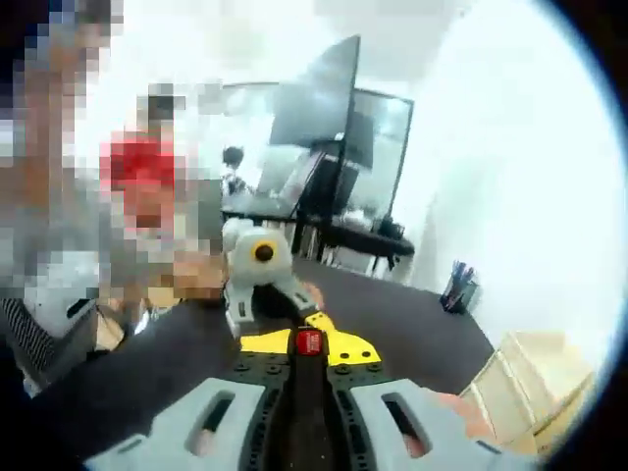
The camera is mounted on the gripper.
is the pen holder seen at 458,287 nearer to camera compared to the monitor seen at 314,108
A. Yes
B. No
A
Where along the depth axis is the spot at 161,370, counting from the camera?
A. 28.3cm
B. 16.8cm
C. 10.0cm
B
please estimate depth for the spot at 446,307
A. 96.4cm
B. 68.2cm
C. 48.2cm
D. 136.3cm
C
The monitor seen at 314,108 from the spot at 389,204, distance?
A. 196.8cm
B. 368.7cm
A
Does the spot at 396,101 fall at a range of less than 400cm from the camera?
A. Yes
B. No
A
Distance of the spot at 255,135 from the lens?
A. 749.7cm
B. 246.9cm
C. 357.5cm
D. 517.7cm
B
